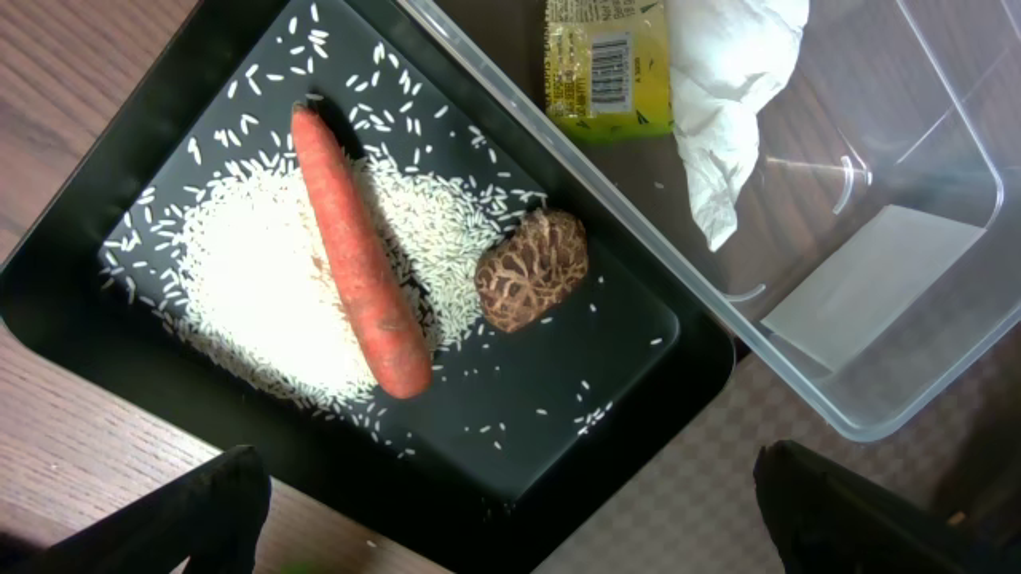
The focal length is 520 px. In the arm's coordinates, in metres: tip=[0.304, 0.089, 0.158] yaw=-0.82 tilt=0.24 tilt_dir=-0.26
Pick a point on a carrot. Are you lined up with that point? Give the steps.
Carrot: pixel (385, 326)
Spot straight below the gripper: (442, 247)
Error right in the image ≈ -0.027 m
Error up in the image ≈ -0.028 m
Image right, in the arm's axes = (cos(yaw), sin(yaw)) = (cos(-0.82), sin(-0.82)) = (0.682, -0.731)
Image up, in the arm's axes = (-sin(yaw), cos(yaw)) = (0.731, 0.682)
Move = error right × image right + error up × image up = -0.027 × (0.682, -0.731) + (-0.028) × (0.731, 0.682) = (-0.039, 0.001) m
New position = tip + move = (0.304, 0.089) + (-0.039, 0.001) = (0.265, 0.090) m
Length of the move = √((-0.039)² + 0.001²) = 0.039 m
Lined up (within 0.02 m)? 0.039 ≥ 0.02, so no
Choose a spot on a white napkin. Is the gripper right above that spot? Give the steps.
White napkin: pixel (736, 37)
Spot straight below the gripper: (442, 247)
Error right in the image ≈ 0.126 m
Error up in the image ≈ 0.093 m
Image right, in the arm's axes = (cos(yaw), sin(yaw)) = (cos(-0.82), sin(-0.82)) = (0.682, -0.731)
Image up, in the arm's axes = (-sin(yaw), cos(yaw)) = (0.731, 0.682)
Move = error right × image right + error up × image up = 0.126 × (0.682, -0.731) + 0.093 × (0.731, 0.682) = (0.154, -0.029) m
New position = tip + move = (0.304, 0.089) + (0.154, -0.029) = (0.458, 0.060) m
Length of the move = √(0.154² + (-0.029)²) = 0.157 m
Lined up (within 0.02 m)? 0.157 ≥ 0.02, so no
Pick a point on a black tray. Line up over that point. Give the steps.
Black tray: pixel (480, 504)
Spot straight below the gripper: (442, 247)
Error right in the image ≈ 0.018 m
Error up in the image ≈ -0.161 m
Image right, in the arm's axes = (cos(yaw), sin(yaw)) = (cos(-0.82), sin(-0.82)) = (0.682, -0.731)
Image up, in the arm's axes = (-sin(yaw), cos(yaw)) = (0.731, 0.682)
Move = error right × image right + error up × image up = 0.018 × (0.682, -0.731) + (-0.161) × (0.731, 0.682) = (-0.105, -0.123) m
New position = tip + move = (0.304, 0.089) + (-0.105, -0.123) = (0.199, -0.034) m
Length of the move = √((-0.105)² + (-0.123)²) = 0.162 m
Lined up before the move (within 0.02 m)? 0.162 ≥ 0.02, so no
